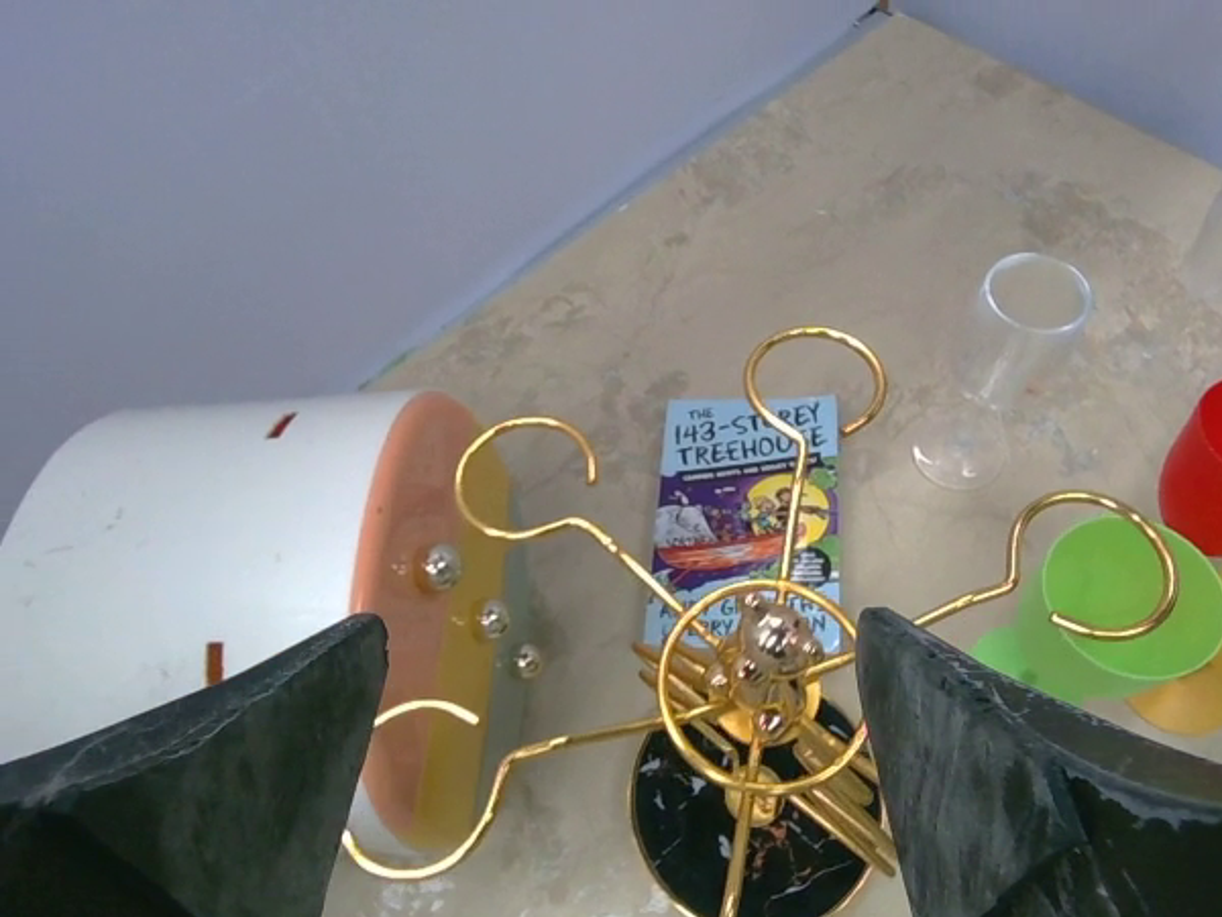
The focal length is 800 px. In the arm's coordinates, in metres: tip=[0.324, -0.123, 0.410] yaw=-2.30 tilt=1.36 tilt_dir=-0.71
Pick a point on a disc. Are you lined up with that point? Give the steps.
Disc: pixel (803, 875)
Spot straight below the gripper: (701, 852)
Offset right in the image: about 0.060 m
Offset up in the image: about -0.013 m
Image right, in the arm's axes = (cos(yaw), sin(yaw)) = (cos(-2.30), sin(-2.30)) = (-0.666, -0.746)
Image up, in the arm's axes = (-sin(yaw), cos(yaw)) = (0.746, -0.666)
Move = offset right * image right + offset up * image up = 0.060 * (-0.666, -0.746) + (-0.013) * (0.746, -0.666) = (-0.050, -0.036) m
New position = tip + move = (0.324, -0.123) + (-0.050, -0.036) = (0.274, -0.159) m
Distance to move = sqrt((-0.050)^2 + (-0.036)^2) = 0.062 m
Lined up (within 0.02 m)? 0.062 >= 0.02, so no
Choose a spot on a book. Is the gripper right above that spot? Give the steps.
Book: pixel (726, 463)
Spot straight below the gripper: (701, 852)
Offset right in the image: about 0.028 m
Offset up in the image: about 0.265 m
Image right, in the arm's axes = (cos(yaw), sin(yaw)) = (cos(-2.30), sin(-2.30)) = (-0.666, -0.746)
Image up, in the arm's axes = (-sin(yaw), cos(yaw)) = (0.746, -0.666)
Move = offset right * image right + offset up * image up = 0.028 * (-0.666, -0.746) + 0.265 * (0.746, -0.666) = (0.179, -0.197) m
New position = tip + move = (0.324, -0.123) + (0.179, -0.197) = (0.503, -0.320) m
Distance to move = sqrt(0.179^2 + (-0.197)^2) = 0.266 m
Lined up (within 0.02 m)? 0.266 >= 0.02, so no
